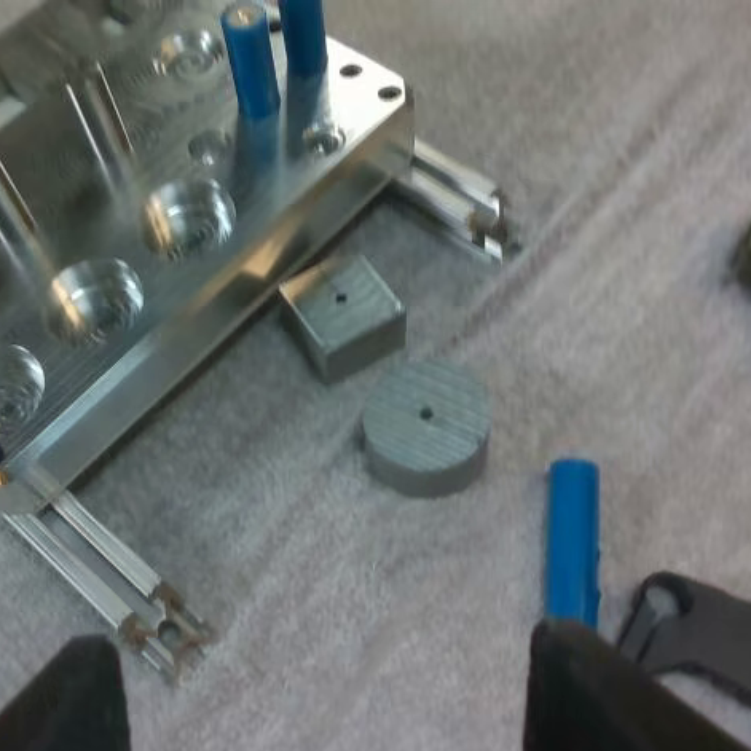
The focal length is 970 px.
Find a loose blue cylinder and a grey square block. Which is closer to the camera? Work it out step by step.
Loose blue cylinder: at (574, 541), depth ≈ 35.5 cm
Grey square block: at (342, 316), depth ≈ 39.7 cm
Comparison: 35.5 < 39.7
Closer: loose blue cylinder
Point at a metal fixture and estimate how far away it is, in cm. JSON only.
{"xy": [121, 209], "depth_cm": 40.1}
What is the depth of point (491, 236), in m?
0.428
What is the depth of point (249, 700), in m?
0.357
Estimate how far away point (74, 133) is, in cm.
42.2
